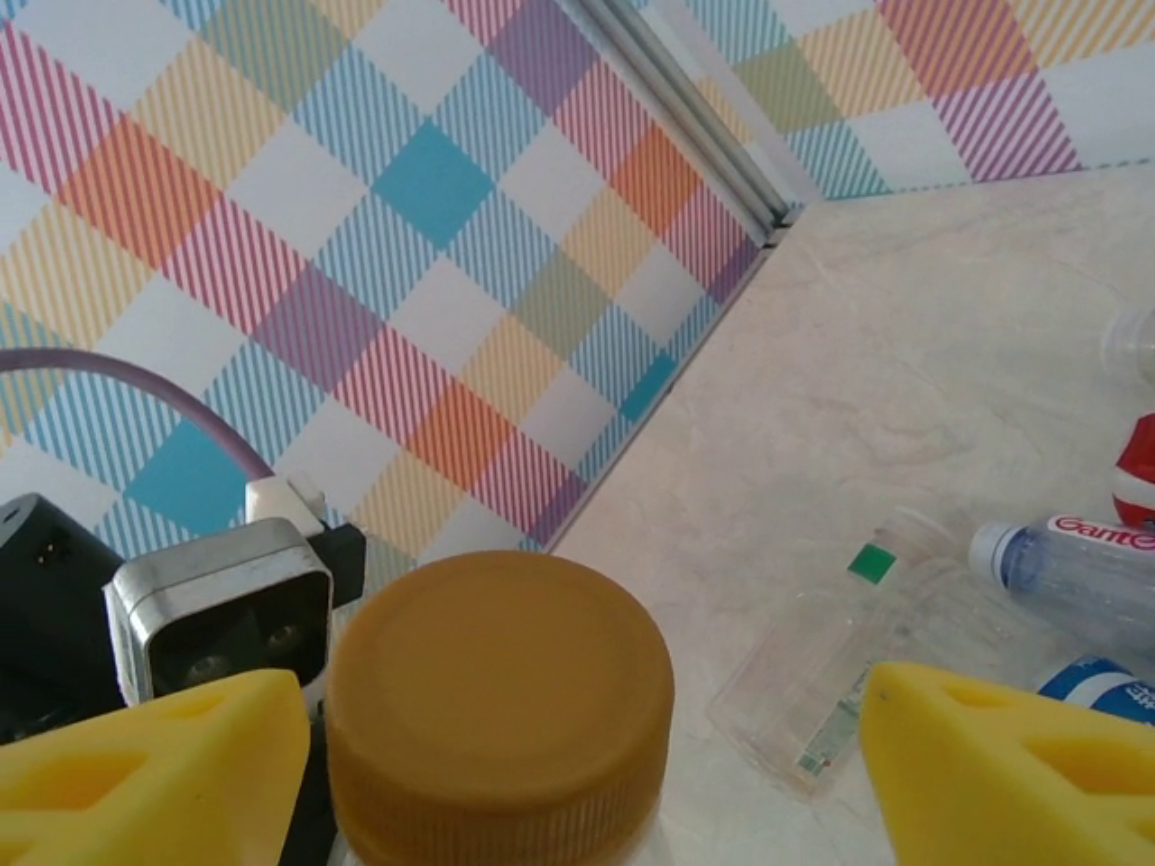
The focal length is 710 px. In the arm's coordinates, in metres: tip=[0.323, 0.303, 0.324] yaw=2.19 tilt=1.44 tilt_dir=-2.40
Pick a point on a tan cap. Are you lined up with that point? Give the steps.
Tan cap: at (498, 708)
Spot straight below the gripper: (580, 702)
Gap right in the picture ≈ 0.001 m
Gap up in the picture ≈ -0.008 m
Picture right, in the arm's axes = (cos(yaw), sin(yaw)) = (cos(2.19), sin(2.19)) = (-0.580, 0.814)
Picture up, in the arm's axes = (-sin(yaw), cos(yaw)) = (-0.814, -0.580)
Move = gap right × picture right + gap up × picture up = 0.001 × (-0.580, 0.814) + (-0.008) × (-0.814, -0.580) = (0.006, 0.005) m
Goal = tip + move = (0.323, 0.303) + (0.006, 0.005) = (0.329, 0.308) m
Length of the move = √(0.006² + 0.005²) = 0.008 m
Lined up (within 0.02 m)? 0.008 < 0.02, so yes
